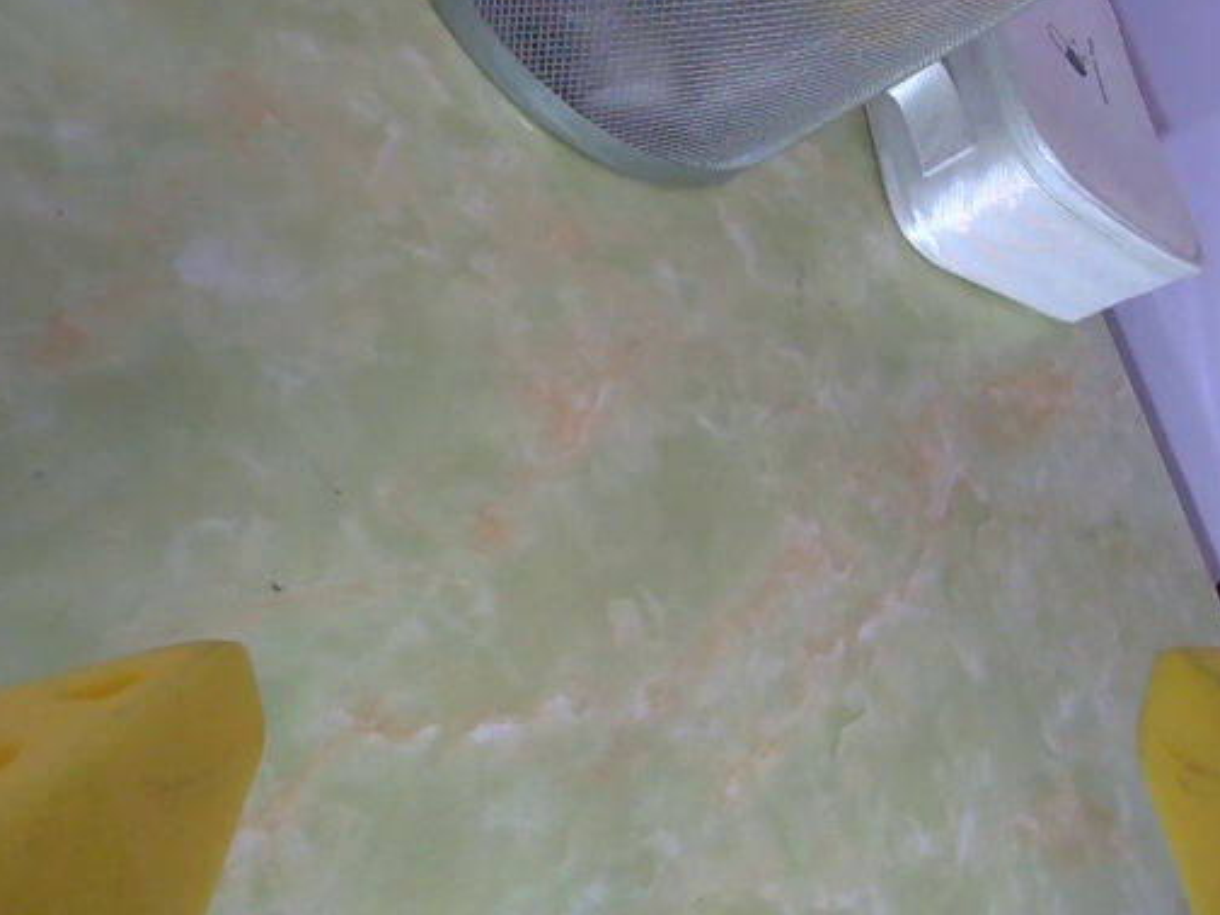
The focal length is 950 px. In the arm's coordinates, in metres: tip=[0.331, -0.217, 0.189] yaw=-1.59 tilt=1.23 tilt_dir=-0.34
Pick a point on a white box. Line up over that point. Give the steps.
White box: pixel (1039, 180)
Spot straight below the gripper: (165, 799)
Gap right in the image: about 0.301 m
Gap up in the image: about 0.310 m
Image right, in the arm's axes = (cos(yaw), sin(yaw)) = (cos(-1.59), sin(-1.59)) = (-0.019, -1.000)
Image up, in the arm's axes = (-sin(yaw), cos(yaw)) = (1.000, -0.019)
Move = gap right * image right + gap up * image up = 0.301 * (-0.019, -1.000) + 0.310 * (1.000, -0.019) = (0.304, -0.307) m
New position = tip + move = (0.331, -0.217) + (0.304, -0.307) = (0.635, -0.524) m
Distance to move = sqrt(0.304^2 + (-0.307)^2) = 0.432 m
Already lined up (within 0.02 m)? 0.432 >= 0.02, so no
